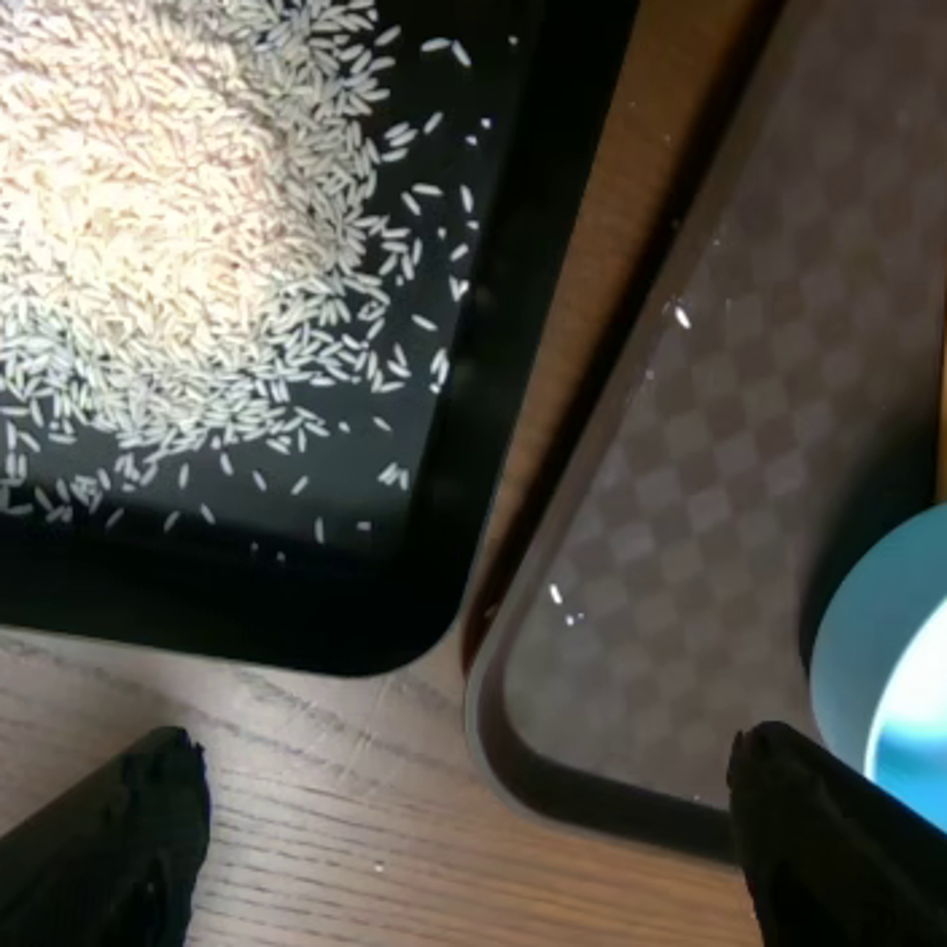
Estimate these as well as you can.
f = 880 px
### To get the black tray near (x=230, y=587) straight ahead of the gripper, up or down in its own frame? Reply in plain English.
Move down.

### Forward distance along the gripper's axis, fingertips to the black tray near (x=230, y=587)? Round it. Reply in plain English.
Something like 12 cm.

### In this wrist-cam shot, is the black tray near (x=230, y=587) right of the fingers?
No.

